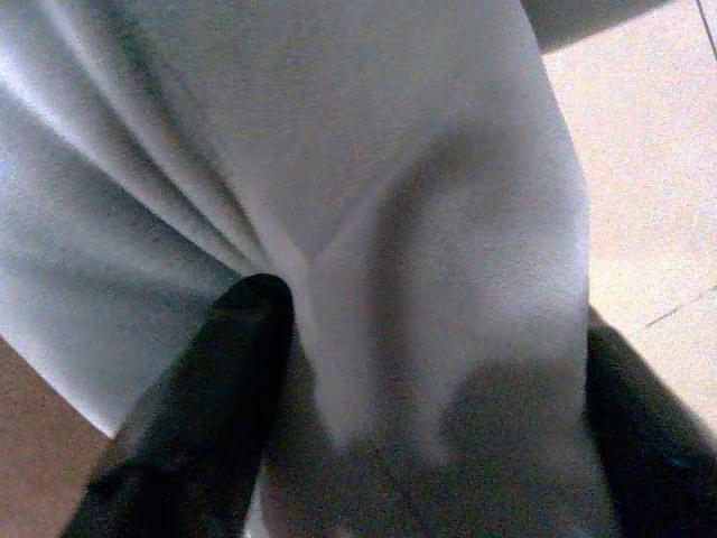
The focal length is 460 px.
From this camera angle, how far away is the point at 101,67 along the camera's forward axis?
0.221 ft

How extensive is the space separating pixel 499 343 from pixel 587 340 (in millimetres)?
15

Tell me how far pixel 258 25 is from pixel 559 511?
8.1 centimetres

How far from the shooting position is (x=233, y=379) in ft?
0.215

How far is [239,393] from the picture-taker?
6.6 cm

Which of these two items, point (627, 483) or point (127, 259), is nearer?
point (627, 483)

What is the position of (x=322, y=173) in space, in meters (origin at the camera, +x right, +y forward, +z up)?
(-0.006, 0.072, 0.015)

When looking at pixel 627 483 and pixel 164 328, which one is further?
pixel 164 328

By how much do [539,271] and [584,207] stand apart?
12mm

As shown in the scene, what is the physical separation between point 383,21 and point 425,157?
0.067ft

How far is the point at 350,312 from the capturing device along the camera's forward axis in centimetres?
7.2

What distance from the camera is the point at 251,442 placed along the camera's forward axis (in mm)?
72

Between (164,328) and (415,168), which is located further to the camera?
(164,328)

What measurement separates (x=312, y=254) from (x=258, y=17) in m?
0.036

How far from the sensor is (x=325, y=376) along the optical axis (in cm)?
7.4

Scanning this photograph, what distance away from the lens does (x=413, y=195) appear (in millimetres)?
68

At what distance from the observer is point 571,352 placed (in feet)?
0.224

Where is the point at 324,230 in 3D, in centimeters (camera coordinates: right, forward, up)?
(-0.6, 7.3, 0.6)

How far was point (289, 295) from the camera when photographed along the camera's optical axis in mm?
81

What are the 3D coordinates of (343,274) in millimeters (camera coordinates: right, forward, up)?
(-3, 72, -1)
